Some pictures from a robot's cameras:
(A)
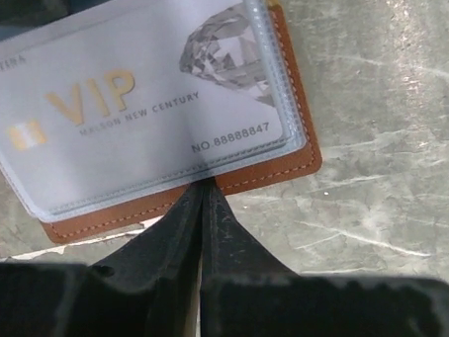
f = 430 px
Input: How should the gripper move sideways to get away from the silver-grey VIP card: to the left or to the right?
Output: right
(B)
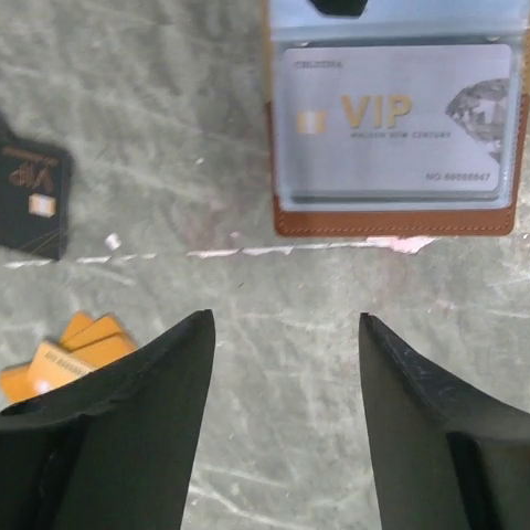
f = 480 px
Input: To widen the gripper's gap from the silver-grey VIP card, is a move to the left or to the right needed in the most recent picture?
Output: left
